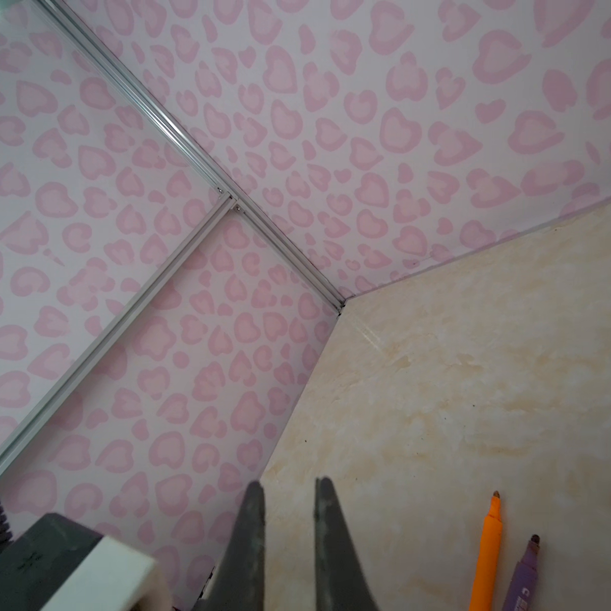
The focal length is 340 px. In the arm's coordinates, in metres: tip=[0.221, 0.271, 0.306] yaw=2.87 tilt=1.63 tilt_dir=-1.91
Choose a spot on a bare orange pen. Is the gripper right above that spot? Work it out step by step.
Bare orange pen: pixel (488, 550)
Spot straight below the gripper: below the image
Error right in the image ≈ -0.033 m
Error up in the image ≈ 0.139 m
Image right, in the arm's axes = (cos(yaw), sin(yaw)) = (cos(2.87), sin(2.87)) = (-0.963, 0.268)
Image up, in the arm's axes = (-sin(yaw), cos(yaw)) = (-0.268, -0.963)
Move = error right × image right + error up × image up = -0.033 × (-0.963, 0.268) + 0.139 × (-0.268, -0.963) = (-0.005, -0.143) m
Goal = tip + move = (0.221, 0.271) + (-0.005, -0.143) = (0.216, 0.128) m
Length of the move = √((-0.005)² + (-0.143)²) = 0.143 m
Lined up (within 0.02 m)? 0.143 ≥ 0.02, so no
